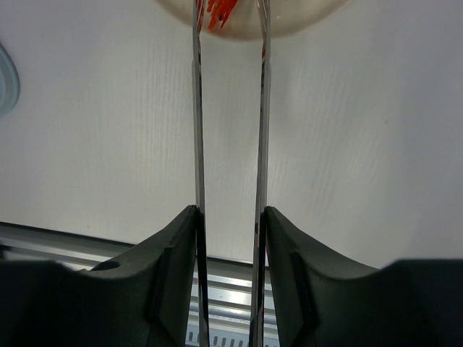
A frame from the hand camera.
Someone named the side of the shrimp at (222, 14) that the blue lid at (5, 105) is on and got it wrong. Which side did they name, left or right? right
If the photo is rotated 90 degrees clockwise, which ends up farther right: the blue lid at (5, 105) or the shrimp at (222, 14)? the shrimp
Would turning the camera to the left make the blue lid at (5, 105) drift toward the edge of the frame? no
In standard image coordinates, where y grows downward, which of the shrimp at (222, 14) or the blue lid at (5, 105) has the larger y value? the blue lid
